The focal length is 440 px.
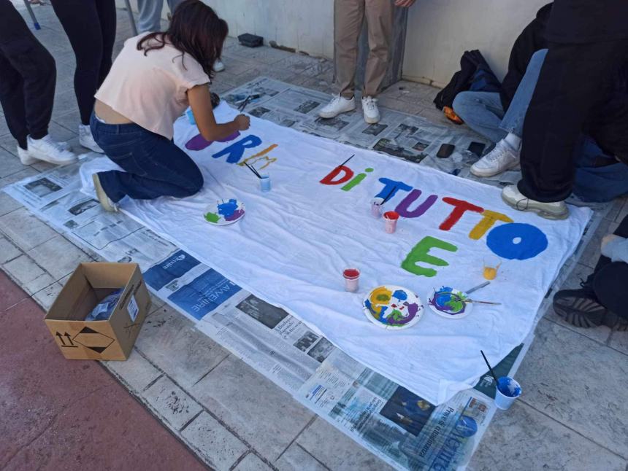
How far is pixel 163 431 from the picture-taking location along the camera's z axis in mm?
1473

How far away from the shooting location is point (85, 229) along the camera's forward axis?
229 centimetres

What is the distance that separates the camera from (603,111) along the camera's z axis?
6.22ft

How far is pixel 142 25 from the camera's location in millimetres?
4035

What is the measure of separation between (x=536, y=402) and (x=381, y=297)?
0.66 metres

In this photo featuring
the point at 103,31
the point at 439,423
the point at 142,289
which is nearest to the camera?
the point at 439,423

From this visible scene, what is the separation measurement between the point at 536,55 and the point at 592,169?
0.66m

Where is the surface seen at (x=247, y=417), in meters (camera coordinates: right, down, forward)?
(-0.22, 0.61, 1.50)

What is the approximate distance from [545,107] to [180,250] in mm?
1789

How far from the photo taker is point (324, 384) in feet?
5.16

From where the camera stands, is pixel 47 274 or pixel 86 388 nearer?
pixel 86 388

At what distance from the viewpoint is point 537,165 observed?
2.12 meters

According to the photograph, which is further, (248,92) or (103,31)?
(248,92)

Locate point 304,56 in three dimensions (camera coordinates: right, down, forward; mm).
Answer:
(-86, -1696, 4203)

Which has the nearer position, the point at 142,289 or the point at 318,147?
the point at 142,289

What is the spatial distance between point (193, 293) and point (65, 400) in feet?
1.98

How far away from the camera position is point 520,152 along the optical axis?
94.2 inches

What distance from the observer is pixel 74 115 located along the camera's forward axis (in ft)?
11.0

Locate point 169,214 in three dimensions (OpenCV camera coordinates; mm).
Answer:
(-768, -111, 2367)

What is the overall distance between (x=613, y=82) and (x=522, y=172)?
529 mm

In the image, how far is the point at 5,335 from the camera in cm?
181

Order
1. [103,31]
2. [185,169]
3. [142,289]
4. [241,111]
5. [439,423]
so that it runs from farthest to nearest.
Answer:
[241,111] → [103,31] → [185,169] → [142,289] → [439,423]

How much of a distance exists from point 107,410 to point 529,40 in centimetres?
282
